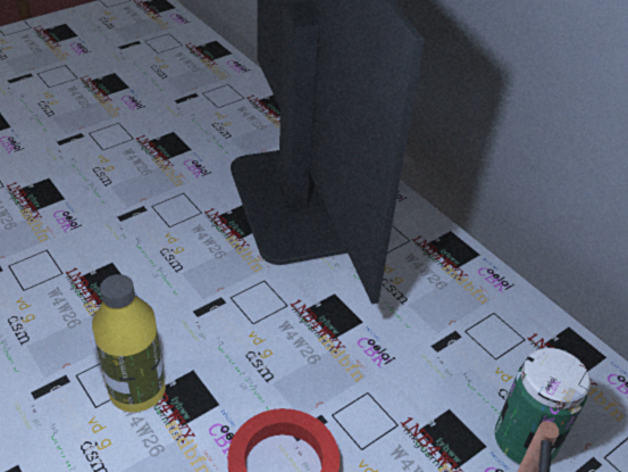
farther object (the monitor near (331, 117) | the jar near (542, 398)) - The monitor.
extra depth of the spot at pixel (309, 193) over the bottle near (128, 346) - 324 millimetres.
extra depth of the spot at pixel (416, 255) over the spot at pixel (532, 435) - 249 millimetres.
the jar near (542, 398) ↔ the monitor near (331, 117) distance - 367 millimetres.
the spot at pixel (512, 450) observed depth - 735 millimetres.
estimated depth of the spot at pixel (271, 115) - 1159 millimetres.
